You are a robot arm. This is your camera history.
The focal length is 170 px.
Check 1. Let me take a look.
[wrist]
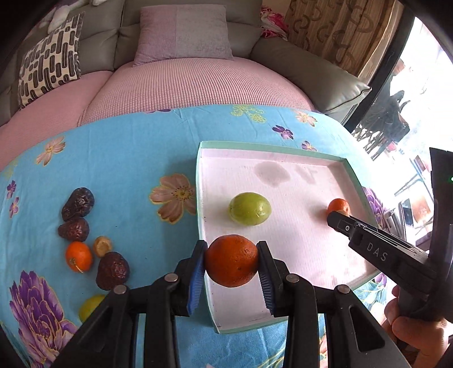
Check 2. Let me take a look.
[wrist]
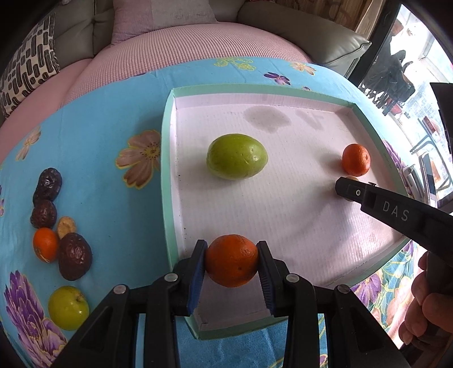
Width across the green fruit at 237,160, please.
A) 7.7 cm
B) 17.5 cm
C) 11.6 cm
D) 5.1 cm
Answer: D) 5.1 cm
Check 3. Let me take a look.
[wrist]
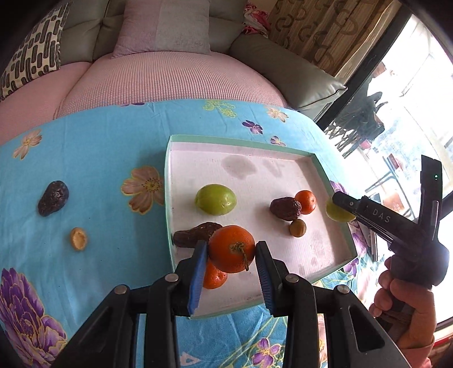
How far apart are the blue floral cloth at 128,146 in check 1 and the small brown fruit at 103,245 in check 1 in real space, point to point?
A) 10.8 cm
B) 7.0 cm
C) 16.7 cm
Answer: C) 16.7 cm
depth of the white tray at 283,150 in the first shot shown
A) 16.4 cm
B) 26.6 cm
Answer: B) 26.6 cm
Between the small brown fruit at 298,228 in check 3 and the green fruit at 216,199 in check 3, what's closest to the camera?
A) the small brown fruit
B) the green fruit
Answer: B) the green fruit
